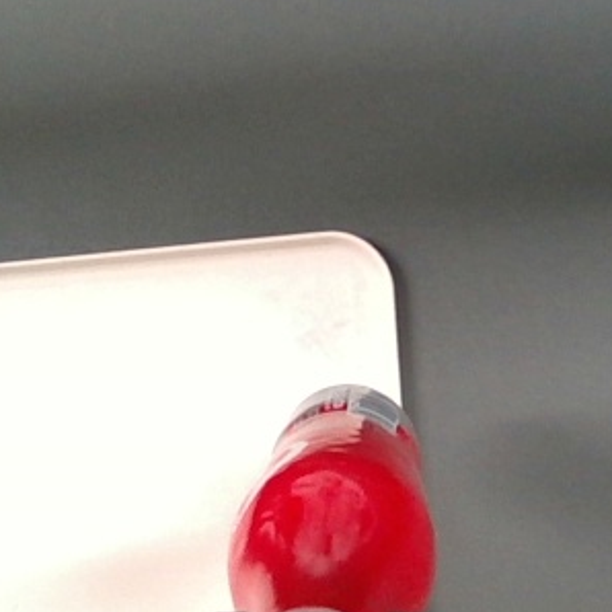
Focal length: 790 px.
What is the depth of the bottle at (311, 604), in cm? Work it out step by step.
Real size ≈ 4.0 cm
Opposite edges: (235, 601), (424, 610)
Size in pixels = √((424 − 235)² + (610 − 601)²) = 189 px
Depth = focal length × real size / size in pixels = 790 × 4.0 / 189 = 16.7 cm
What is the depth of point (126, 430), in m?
0.46
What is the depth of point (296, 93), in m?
0.44
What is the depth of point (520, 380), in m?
0.43
